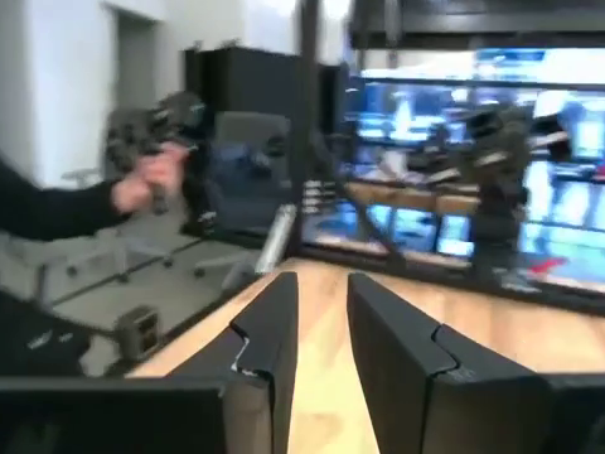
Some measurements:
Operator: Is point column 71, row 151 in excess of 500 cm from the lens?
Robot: No
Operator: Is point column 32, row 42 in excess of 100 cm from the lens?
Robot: Yes
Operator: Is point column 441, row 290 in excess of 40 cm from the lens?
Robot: Yes
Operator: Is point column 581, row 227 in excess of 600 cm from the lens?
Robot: No
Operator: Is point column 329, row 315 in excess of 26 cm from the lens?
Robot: Yes
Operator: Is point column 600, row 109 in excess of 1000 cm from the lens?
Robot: No
